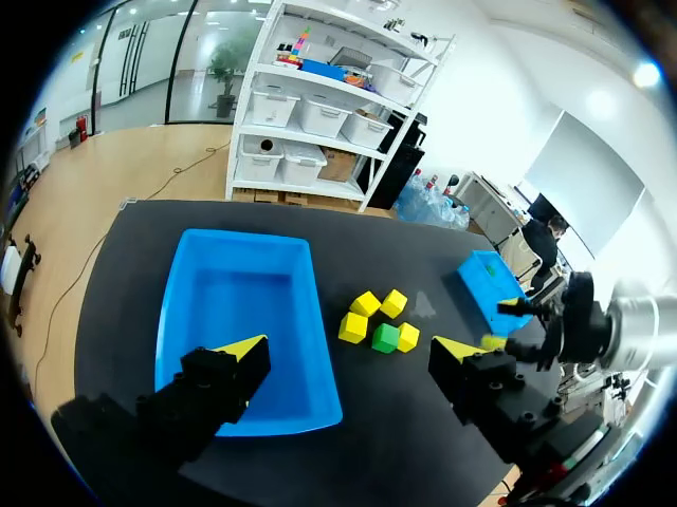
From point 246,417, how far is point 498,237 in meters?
3.17

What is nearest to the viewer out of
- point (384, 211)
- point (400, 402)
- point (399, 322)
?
point (400, 402)

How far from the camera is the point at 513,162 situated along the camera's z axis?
2.35m

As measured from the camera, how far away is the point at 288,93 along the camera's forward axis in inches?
44.96

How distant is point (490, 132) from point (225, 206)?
112.64 inches

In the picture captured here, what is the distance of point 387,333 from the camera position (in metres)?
0.30

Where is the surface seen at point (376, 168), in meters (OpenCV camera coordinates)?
(0.231, -0.768, 1.786)

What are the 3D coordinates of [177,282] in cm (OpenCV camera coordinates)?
(-18.9, 2.7, 19.0)

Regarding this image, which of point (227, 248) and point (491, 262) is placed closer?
point (227, 248)

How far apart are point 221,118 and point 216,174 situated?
4.202 feet

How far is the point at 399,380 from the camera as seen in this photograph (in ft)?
0.93

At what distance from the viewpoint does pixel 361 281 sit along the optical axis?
0.39 m

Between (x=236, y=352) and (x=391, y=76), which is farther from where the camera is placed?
(x=391, y=76)

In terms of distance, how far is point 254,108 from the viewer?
103.9 cm

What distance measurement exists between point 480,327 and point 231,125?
3150 millimetres

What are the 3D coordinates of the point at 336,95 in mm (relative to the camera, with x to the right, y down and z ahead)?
(-98, -1328, 1461)

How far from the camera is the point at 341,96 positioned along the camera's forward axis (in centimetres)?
147.4

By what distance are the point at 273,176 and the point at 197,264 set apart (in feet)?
4.40

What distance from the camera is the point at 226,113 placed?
201.1 cm

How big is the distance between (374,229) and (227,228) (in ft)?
1.04

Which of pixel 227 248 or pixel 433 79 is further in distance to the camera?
pixel 433 79

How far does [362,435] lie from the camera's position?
0.21 m

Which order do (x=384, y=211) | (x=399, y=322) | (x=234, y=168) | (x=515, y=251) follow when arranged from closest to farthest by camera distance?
(x=399, y=322) < (x=234, y=168) < (x=515, y=251) < (x=384, y=211)
